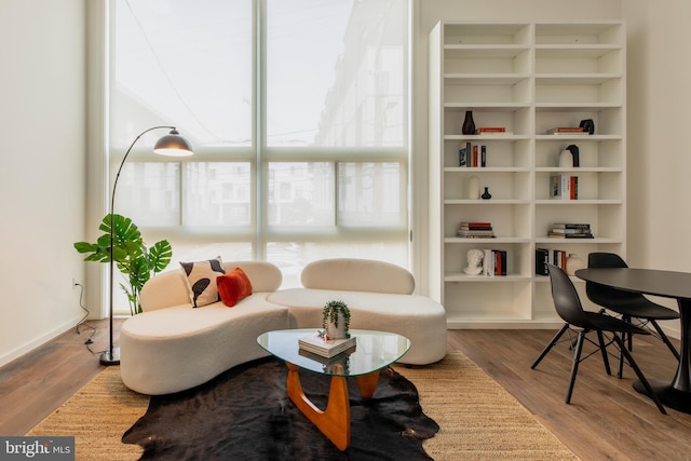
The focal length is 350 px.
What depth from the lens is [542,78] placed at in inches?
140

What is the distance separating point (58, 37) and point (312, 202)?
9.34 feet

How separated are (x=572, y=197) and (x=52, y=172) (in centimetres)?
506

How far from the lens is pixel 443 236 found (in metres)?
3.53

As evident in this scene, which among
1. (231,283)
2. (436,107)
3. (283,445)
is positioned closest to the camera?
(283,445)

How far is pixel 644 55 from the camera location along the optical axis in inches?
140

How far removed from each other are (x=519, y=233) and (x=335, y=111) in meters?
2.40

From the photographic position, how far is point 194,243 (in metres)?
3.94

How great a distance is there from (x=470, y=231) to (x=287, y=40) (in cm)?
291

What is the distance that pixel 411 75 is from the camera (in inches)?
152

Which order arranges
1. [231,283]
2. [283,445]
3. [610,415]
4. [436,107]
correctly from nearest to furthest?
[283,445]
[610,415]
[231,283]
[436,107]

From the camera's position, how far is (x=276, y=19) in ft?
13.0

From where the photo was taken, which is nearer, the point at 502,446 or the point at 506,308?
the point at 502,446

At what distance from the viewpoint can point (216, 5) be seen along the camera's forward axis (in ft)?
12.8

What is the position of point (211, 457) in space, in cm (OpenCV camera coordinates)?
(-60, 102, 158)

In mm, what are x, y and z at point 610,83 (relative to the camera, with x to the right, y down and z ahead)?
(2734, -1514, 3627)

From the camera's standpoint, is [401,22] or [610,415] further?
[401,22]

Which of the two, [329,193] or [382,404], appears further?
[329,193]

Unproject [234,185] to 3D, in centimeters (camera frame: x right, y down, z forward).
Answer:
(-124, -51, 395)

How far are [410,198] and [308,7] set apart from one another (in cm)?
244

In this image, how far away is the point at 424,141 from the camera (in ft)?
12.7

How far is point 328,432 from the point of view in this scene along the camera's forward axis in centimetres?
170

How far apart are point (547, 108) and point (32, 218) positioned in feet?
16.2
